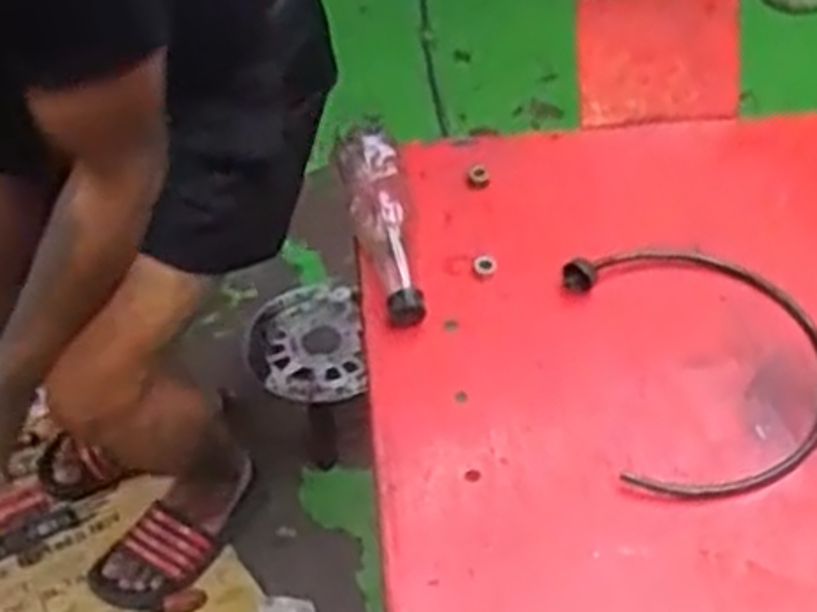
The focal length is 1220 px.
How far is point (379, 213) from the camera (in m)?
1.01
